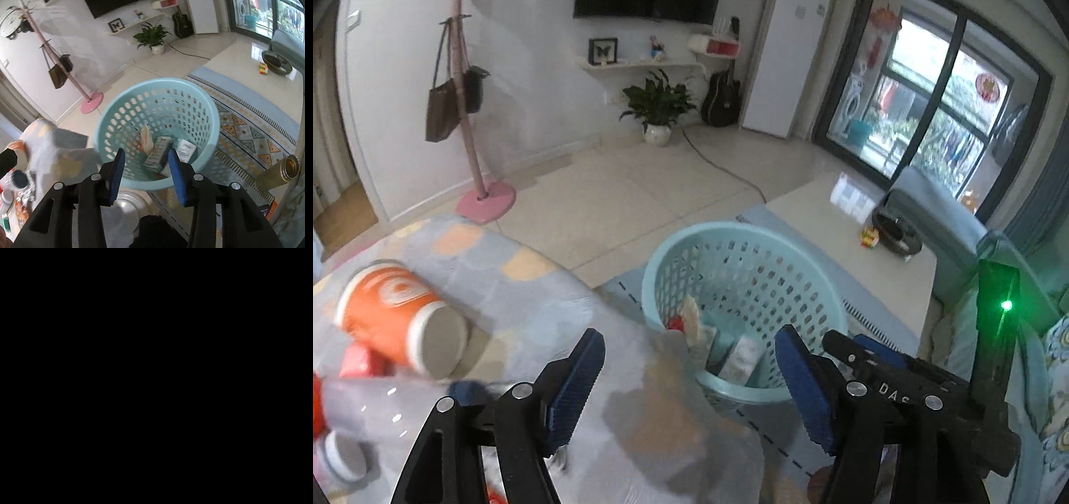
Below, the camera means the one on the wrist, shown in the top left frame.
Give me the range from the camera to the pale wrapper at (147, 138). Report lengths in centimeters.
41.9 cm.

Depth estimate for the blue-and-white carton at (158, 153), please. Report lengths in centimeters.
41.5 cm.

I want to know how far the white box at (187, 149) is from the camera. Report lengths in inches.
16.3 in.

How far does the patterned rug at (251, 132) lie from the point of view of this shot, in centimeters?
40.6 cm.

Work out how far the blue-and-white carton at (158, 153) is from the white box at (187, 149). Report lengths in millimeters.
95 mm.

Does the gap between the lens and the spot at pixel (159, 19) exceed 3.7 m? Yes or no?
No.

